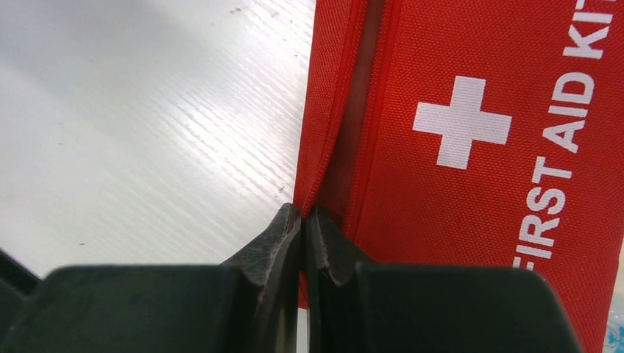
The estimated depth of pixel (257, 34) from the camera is 15.3 cm.
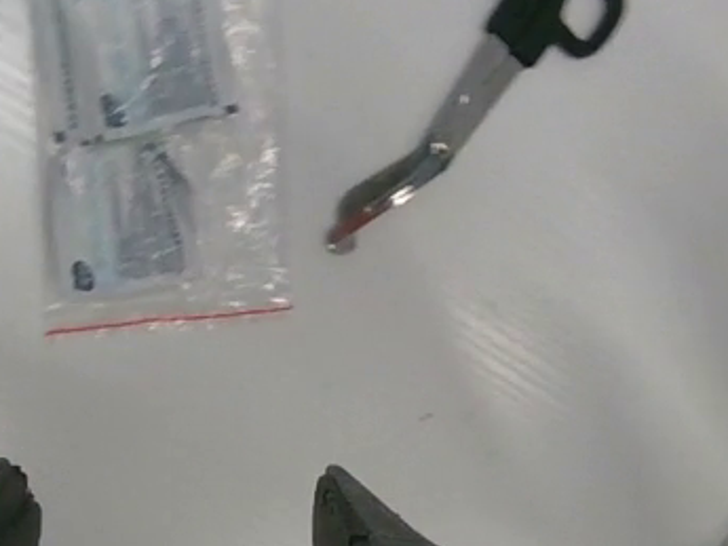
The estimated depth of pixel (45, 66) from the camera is 28.5 cm.
